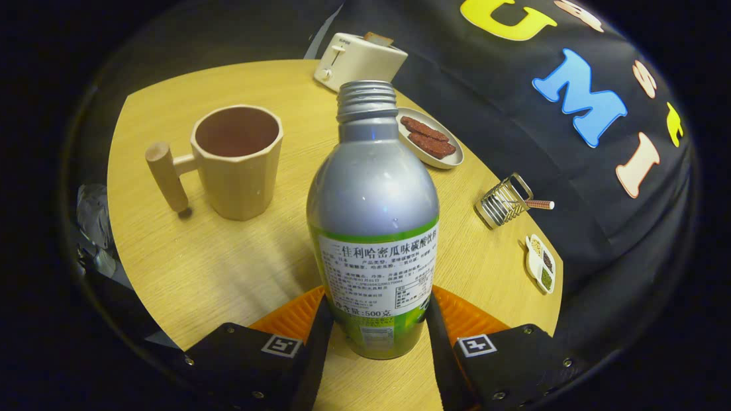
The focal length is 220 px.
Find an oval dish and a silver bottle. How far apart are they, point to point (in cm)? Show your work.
Oval dish: at (432, 139), depth: about 44.4 cm
Silver bottle: at (373, 222), depth: about 7.8 cm
Offset across the image: about 20.1 cm
Depth offset = 44.4 - 7.8 = 36.6 cm
Straight-line distance = sqrt(offset across the image^2 + depth offset^2) = sqrt(20.1^2 + 36.6^2) = 41.8 cm
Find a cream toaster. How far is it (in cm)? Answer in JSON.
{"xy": [357, 60], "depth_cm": 35.4}
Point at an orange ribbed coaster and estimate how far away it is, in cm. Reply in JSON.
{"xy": [291, 317], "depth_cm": 9.5}
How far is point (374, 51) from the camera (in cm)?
34.9
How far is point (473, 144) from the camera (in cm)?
63.6
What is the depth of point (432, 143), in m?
0.422
